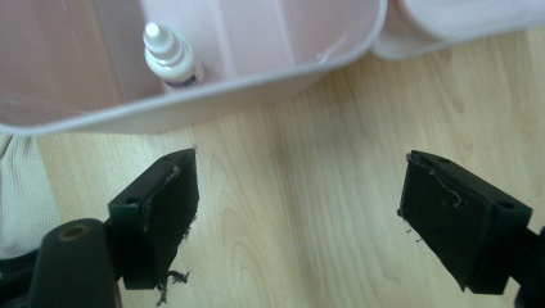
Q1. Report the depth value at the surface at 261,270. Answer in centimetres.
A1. It's 23.6 centimetres away.

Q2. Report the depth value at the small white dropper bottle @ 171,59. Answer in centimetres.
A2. The small white dropper bottle @ 171,59 sits about 15.5 centimetres away.

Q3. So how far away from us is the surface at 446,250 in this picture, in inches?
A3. Around 3.1 inches.

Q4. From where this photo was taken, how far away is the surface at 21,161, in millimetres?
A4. That's 246 millimetres.

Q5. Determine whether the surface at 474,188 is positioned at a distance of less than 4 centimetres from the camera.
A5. nope

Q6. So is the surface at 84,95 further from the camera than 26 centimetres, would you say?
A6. nope

